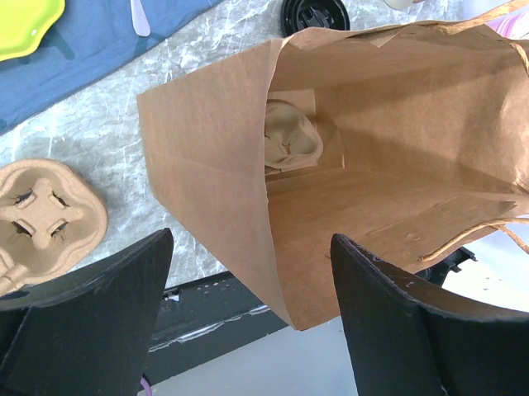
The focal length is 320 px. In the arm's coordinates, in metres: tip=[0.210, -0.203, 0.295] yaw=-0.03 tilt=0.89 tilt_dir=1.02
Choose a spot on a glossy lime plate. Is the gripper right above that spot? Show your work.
Glossy lime plate: pixel (26, 20)
Spot straight below the gripper: (250, 238)
Gap right in the image ≈ -0.096 m
Gap up in the image ≈ 0.161 m
Image right, in the arm's axes = (cos(yaw), sin(yaw)) = (cos(-0.03), sin(-0.03)) = (1.000, -0.030)
Image up, in the arm's axes = (-sin(yaw), cos(yaw)) = (0.030, 1.000)
Move = gap right × image right + gap up × image up = -0.096 × (1.000, -0.030) + 0.161 × (0.030, 1.000) = (-0.091, 0.164) m
Goal = tip + move = (0.210, -0.203) + (-0.091, 0.164) = (0.119, -0.039) m
Length of the move = √((-0.091)² + 0.164²) = 0.188 m
Lined up (within 0.02 m)? 0.188 ≥ 0.02, so no
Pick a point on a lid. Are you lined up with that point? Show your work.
Lid: pixel (300, 14)
Spot straight below the gripper: (250, 238)
Gap right in the image ≈ 0.209 m
Gap up in the image ≈ 0.226 m
Image right, in the arm's axes = (cos(yaw), sin(yaw)) = (cos(-0.03), sin(-0.03)) = (1.000, -0.030)
Image up, in the arm's axes = (-sin(yaw), cos(yaw)) = (0.030, 1.000)
Move = gap right × image right + gap up × image up = 0.209 × (1.000, -0.030) + 0.226 × (0.030, 1.000) = (0.216, 0.220) m
Goal = tip + move = (0.210, -0.203) + (0.216, 0.220) = (0.426, 0.017) m
Length of the move = √(0.216² + 0.220²) = 0.308 m
Lined up (within 0.02 m)? 0.308 ≥ 0.02, so no
